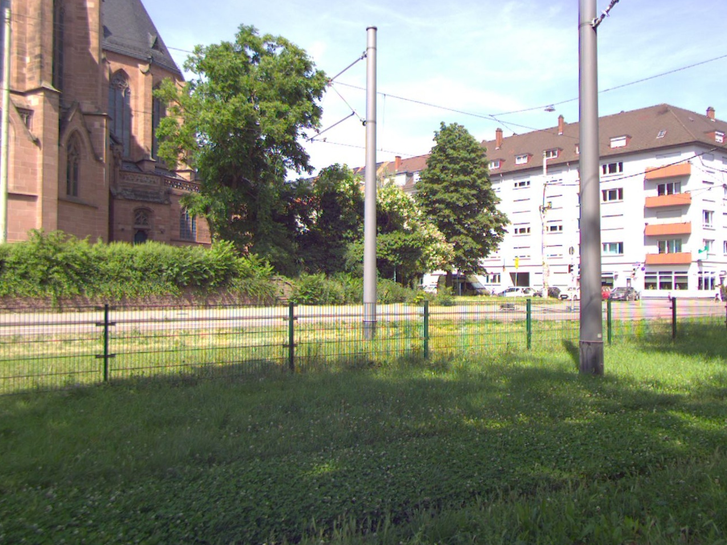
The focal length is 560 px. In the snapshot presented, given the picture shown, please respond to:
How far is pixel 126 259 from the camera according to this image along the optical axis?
27.5 meters

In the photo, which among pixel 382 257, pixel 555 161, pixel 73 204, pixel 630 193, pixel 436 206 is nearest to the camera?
pixel 73 204

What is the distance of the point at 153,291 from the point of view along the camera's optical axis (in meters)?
28.3

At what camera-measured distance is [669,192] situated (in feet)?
188

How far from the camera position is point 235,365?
9105 mm

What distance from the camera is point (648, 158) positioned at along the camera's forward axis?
59.5 meters

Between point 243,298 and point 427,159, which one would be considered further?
point 427,159

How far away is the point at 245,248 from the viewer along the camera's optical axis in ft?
127

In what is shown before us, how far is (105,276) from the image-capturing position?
88.5 ft

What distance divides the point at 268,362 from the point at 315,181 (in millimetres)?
32501

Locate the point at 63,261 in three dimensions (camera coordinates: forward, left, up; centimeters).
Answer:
(2637, 1415, 51)

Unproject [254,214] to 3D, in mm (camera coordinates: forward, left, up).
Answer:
(38157, 7445, 3816)

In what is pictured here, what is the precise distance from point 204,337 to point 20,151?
23285 millimetres

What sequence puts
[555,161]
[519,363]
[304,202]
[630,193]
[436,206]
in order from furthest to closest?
[555,161], [630,193], [436,206], [304,202], [519,363]

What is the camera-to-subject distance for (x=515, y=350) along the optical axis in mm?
10580

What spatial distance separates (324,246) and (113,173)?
17526 mm

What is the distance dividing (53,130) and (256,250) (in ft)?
42.9

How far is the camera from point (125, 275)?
27431mm

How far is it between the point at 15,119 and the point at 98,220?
7372 mm

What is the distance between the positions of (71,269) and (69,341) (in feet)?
48.5

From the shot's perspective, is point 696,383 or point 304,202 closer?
point 696,383

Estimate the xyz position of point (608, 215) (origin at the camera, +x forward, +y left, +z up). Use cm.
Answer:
(6256, -2727, 612)

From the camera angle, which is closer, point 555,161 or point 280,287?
point 280,287
